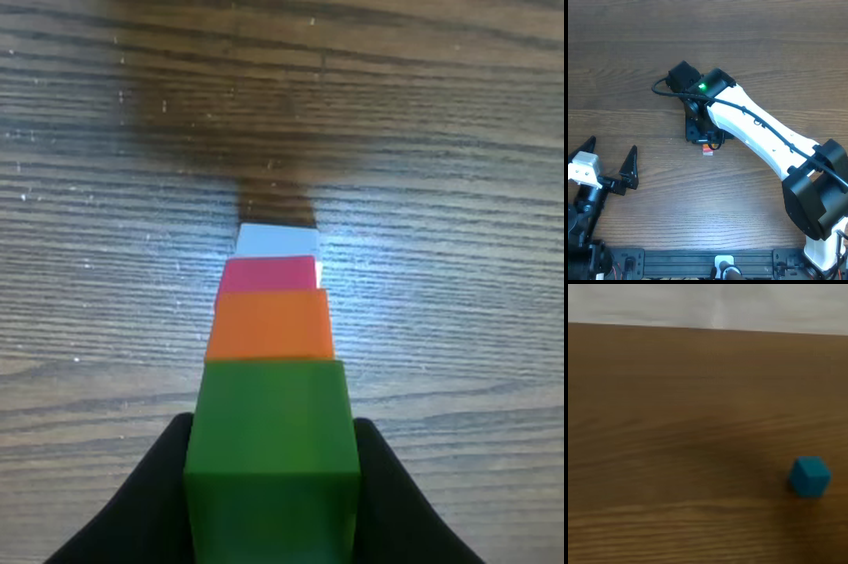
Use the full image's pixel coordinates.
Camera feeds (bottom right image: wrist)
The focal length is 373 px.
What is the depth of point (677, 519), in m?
0.311
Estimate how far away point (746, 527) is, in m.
0.314
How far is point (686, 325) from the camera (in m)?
0.678
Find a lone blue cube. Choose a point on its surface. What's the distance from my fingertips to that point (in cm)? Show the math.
Where the fingertips would meet: at (681, 507), depth ≈ 9.6 cm
Lone blue cube: at (809, 477), depth ≈ 34.5 cm
Forward = object depth - fingertip depth = 34.5 - 9.6 = 24.9 cm
Right of the fingertips ≈ 12.0 cm
Down from the fingertips ≈ 6.4 cm
Total distance = √(forward² + right² + down²) = √(24.9² + 12.0² + 6.4²) = 28.4 cm
